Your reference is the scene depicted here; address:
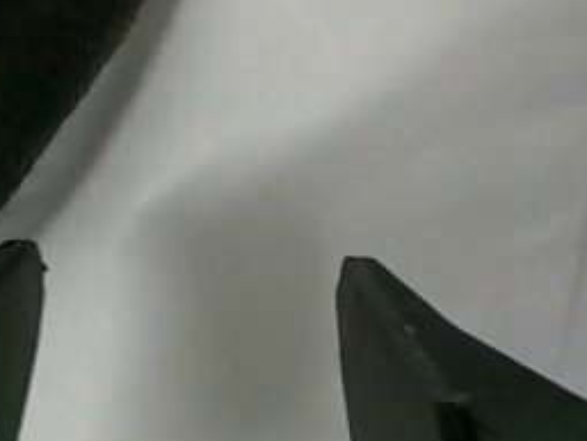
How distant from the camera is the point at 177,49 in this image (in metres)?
0.186

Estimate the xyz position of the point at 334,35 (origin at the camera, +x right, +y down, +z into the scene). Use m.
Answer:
(0.008, -0.038, 0.183)

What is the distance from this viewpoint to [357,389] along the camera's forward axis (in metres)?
0.129

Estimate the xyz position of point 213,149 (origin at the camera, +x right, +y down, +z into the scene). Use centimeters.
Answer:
(-1.7, -1.5, 18.8)

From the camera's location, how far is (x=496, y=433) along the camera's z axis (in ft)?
0.251

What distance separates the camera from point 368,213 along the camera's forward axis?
197 millimetres

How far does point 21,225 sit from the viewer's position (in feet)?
0.651

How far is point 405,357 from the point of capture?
0.327 ft

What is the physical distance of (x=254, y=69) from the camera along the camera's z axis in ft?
0.604

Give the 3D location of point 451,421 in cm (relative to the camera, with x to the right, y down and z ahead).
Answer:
(1.4, 1.8, 8.2)

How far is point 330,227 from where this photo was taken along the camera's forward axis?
197 mm

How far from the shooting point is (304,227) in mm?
196
